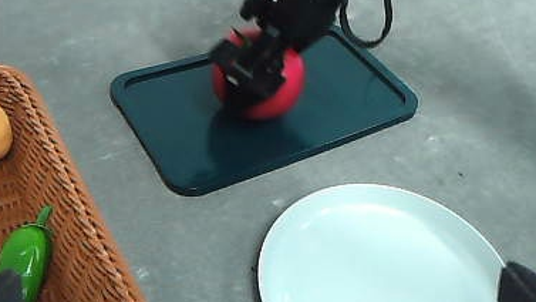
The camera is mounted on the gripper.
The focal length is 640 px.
- end effector approach offset of the green pepper (millimeters): 253
- side offset from the jaws to the dark tray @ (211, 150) (millimeters): left: 47
- the dark tray along-axis offset from the fingertips (millimeters): 411
- the green pepper left or right of hand: left
